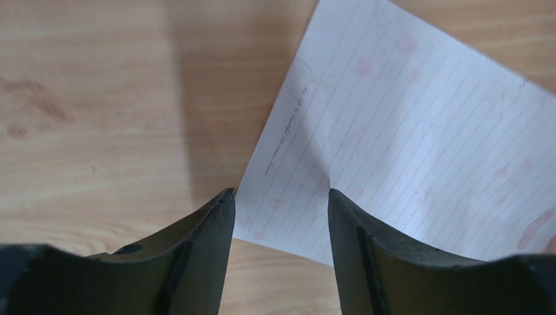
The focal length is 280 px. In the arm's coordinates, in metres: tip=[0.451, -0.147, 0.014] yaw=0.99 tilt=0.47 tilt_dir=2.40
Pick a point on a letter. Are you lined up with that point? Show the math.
Letter: at (406, 138)
Where the gripper would land: (279, 189)
Gap right in the picture ≈ 0.065 m
Gap up in the picture ≈ 0.028 m
Picture right, in the arm's axes = (cos(yaw), sin(yaw)) = (cos(0.99), sin(0.99)) = (0.549, 0.836)
Picture up, in the arm's axes = (-sin(yaw), cos(yaw)) = (-0.836, 0.549)
Move = gap right × picture right + gap up × picture up = 0.065 × (0.549, 0.836) + 0.028 × (-0.836, 0.549) = (0.012, 0.070) m
Target = tip + move = (0.451, -0.147) + (0.012, 0.070) = (0.463, -0.077) m
Length of the move = √(0.012² + 0.070²) = 0.071 m
Lined up (within 0.02 m)? 0.071 ≥ 0.02, so no
